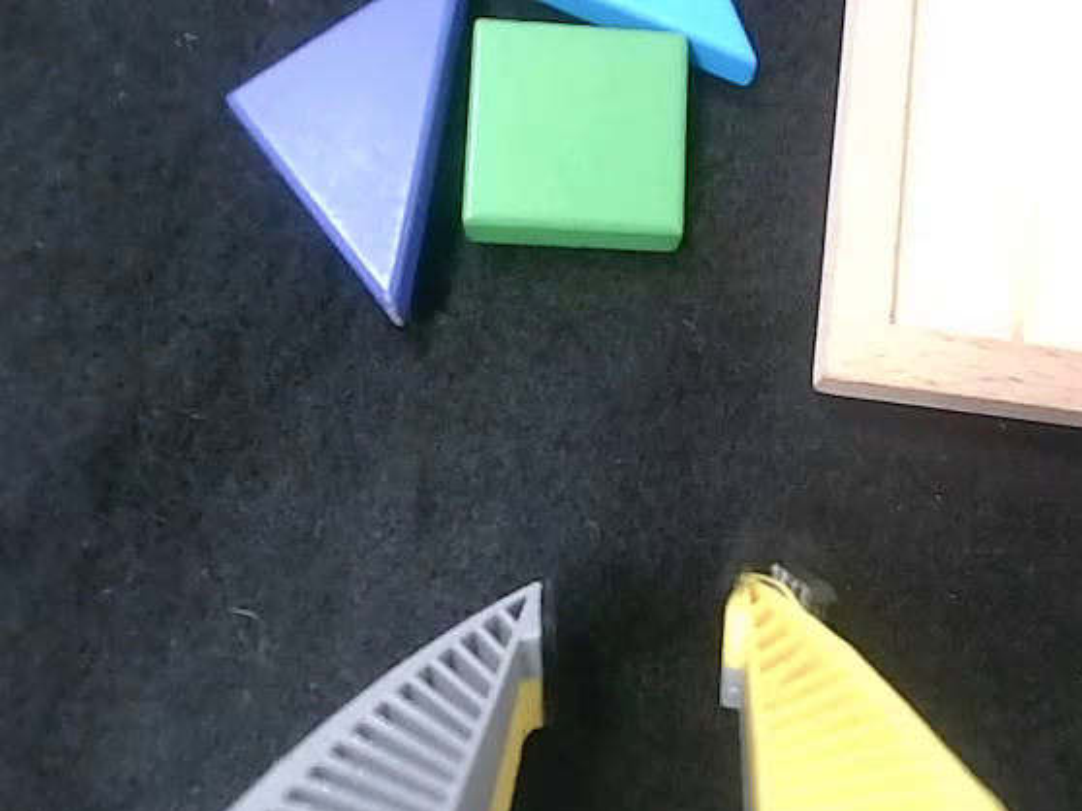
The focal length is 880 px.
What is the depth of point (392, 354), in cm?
14.2
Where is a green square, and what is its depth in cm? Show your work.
Pixel: (576, 132)
Endpoints: (465, 130), (686, 142)
Apparent size = √((686 - 465)² + (142 - 130)²) = 221 px
Real size ≈ 3.5 cm
Distance from the camera = focal length · real size / apparent size = 880 · 3.5 / 221 = 13.9 cm
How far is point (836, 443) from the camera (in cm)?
14.2
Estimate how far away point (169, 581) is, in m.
0.14
